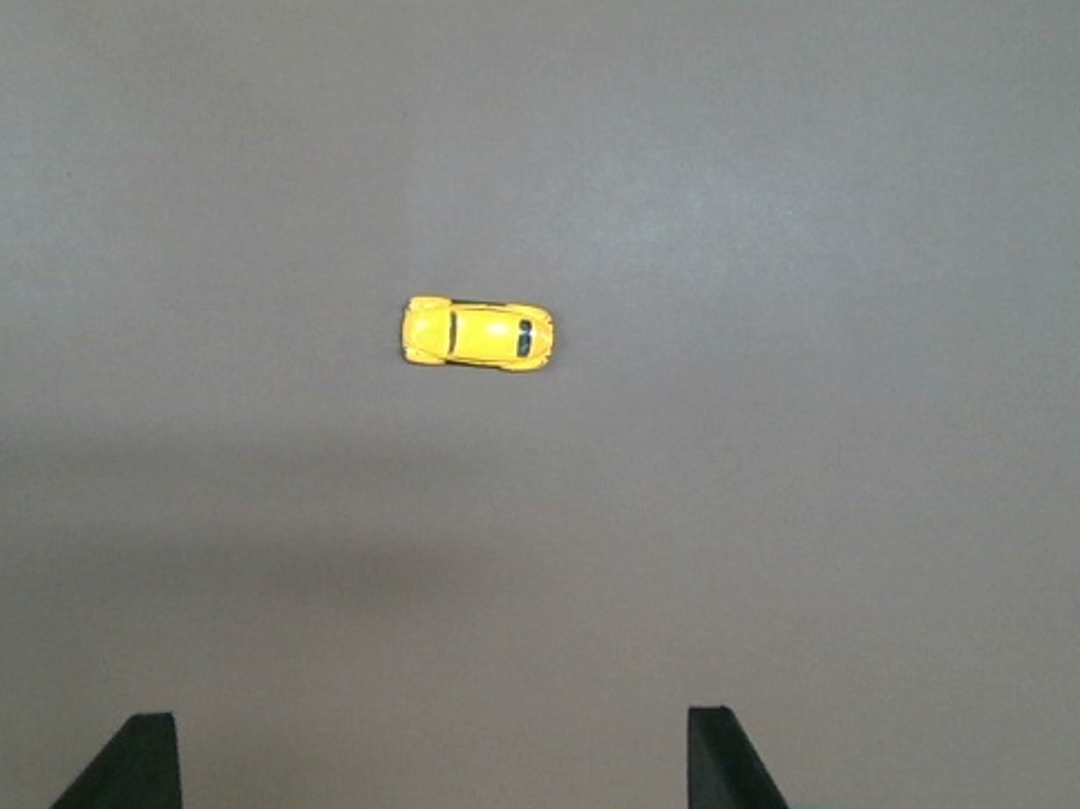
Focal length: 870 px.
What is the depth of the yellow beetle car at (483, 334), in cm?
60.7
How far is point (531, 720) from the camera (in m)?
0.657
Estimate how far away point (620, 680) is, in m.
0.651
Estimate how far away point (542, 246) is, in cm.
62.3
